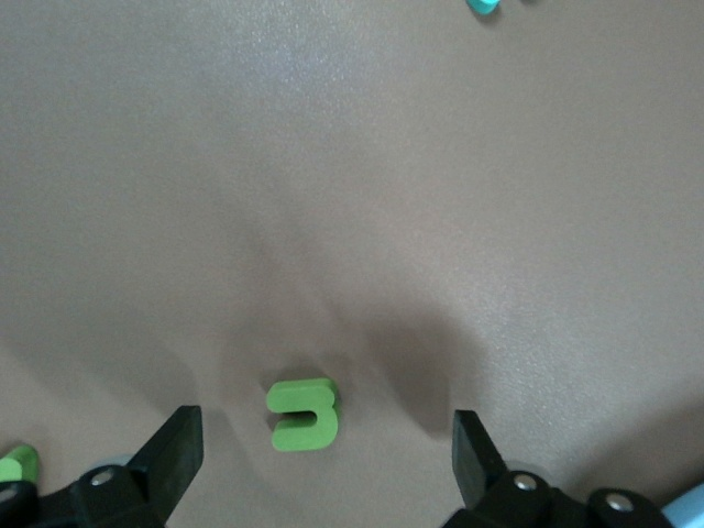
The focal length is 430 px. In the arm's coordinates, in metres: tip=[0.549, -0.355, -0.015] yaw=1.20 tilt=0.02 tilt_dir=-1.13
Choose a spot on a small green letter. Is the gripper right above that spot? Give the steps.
Small green letter: at (309, 431)
Going straight down, the gripper lands at: (328, 429)
Error right in the image ≈ -0.005 m
Error up in the image ≈ 0.008 m
Image right, in the arm's axes = (cos(yaw), sin(yaw)) = (cos(1.20), sin(1.20)) = (0.362, 0.932)
Image up, in the arm's axes = (-sin(yaw), cos(yaw)) = (-0.932, 0.362)
Move = error right * image right + error up * image up = -0.005 * (0.362, 0.932) + 0.008 * (-0.932, 0.362) = (-0.009, -0.002) m
Goal = tip + move = (0.549, -0.355) + (-0.009, -0.002) = (0.540, -0.357) m
Distance to move = sqrt((-0.009)^2 + (-0.002)^2) = 0.009 m
Lined up (within 0.02 m)? 0.009 < 0.02, so yes
